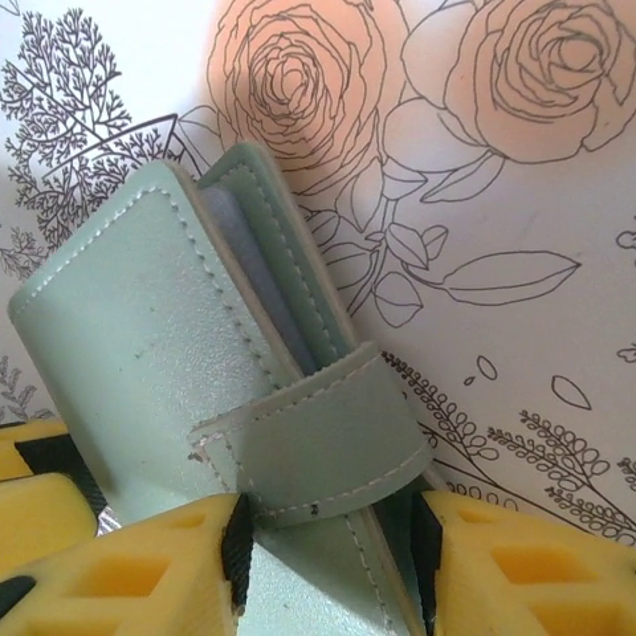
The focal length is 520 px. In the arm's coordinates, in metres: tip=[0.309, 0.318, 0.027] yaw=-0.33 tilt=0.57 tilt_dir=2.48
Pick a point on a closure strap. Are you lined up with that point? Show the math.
Closure strap: pixel (329, 444)
Where the gripper would land: (332, 514)
Gap right in the image ~ 0.005 m
Gap up in the image ~ 0.019 m
Image right, in the arm's axes = (cos(yaw), sin(yaw)) = (cos(-0.33), sin(-0.33)) = (0.946, -0.324)
Image up, in the arm's axes = (-sin(yaw), cos(yaw)) = (0.324, 0.946)
Move = gap right * image right + gap up * image up = 0.005 * (0.946, -0.324) + 0.019 * (0.324, 0.946) = (0.011, 0.016) m
Target = tip + move = (0.309, 0.318) + (0.011, 0.016) = (0.320, 0.334) m
Length of the move = sqrt(0.011**2 + 0.016**2) = 0.019 m
Lined up (within 0.02 m)? 0.019 < 0.02, so yes
